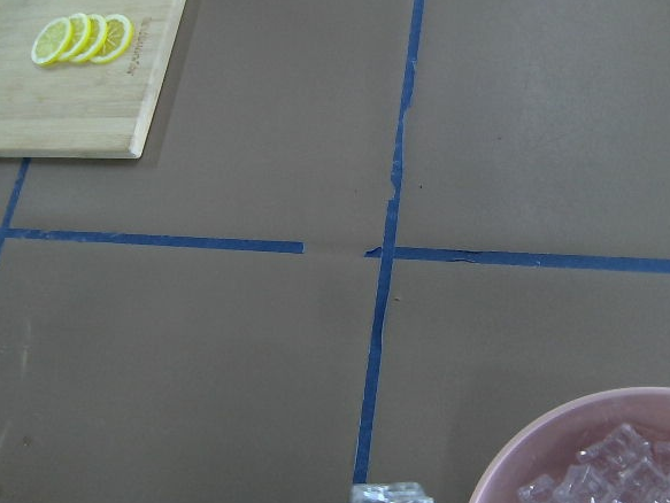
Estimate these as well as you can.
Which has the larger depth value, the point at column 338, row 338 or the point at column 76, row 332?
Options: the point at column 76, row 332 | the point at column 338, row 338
the point at column 76, row 332

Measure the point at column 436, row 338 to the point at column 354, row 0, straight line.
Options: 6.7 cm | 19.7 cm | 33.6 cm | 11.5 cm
33.6 cm

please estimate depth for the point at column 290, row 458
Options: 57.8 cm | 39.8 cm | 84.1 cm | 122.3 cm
39.8 cm

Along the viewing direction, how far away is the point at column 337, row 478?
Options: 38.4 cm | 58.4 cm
38.4 cm

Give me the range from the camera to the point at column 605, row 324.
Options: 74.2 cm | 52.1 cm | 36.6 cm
36.6 cm

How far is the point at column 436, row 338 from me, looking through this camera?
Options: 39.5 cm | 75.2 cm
39.5 cm

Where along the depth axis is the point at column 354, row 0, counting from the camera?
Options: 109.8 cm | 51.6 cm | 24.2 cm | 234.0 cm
51.6 cm

